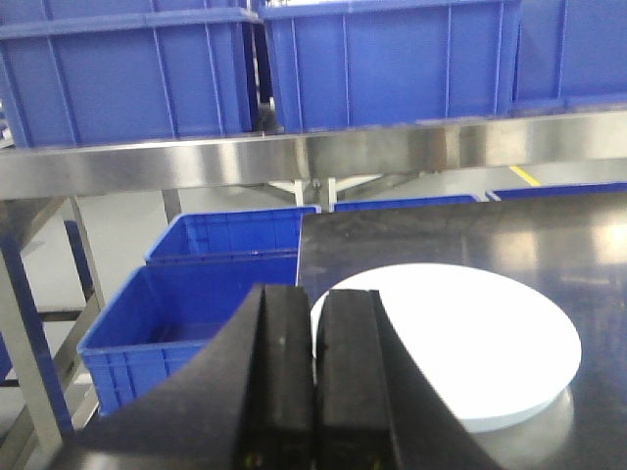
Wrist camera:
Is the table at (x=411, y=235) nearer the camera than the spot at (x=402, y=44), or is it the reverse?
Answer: The table at (x=411, y=235), I think.
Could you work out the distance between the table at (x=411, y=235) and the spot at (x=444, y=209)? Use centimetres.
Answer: 9.2 cm
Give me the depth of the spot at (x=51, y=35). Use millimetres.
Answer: 607 mm from the camera.
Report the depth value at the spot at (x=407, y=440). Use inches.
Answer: 2.6 in.
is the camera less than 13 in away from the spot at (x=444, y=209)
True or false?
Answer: False.
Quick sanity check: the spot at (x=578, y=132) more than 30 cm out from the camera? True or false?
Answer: True.
